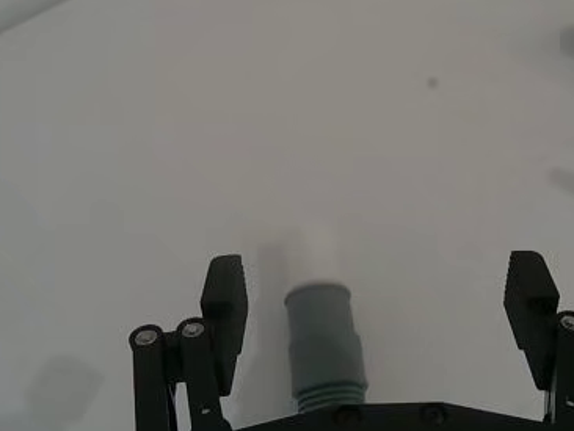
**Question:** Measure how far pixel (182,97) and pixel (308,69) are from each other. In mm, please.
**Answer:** 70

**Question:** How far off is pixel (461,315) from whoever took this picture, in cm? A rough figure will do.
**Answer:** 27

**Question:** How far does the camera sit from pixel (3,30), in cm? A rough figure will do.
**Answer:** 38

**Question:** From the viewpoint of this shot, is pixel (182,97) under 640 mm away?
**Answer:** yes

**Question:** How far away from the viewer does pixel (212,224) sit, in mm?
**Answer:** 296

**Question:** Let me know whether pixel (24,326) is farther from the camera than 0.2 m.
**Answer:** yes

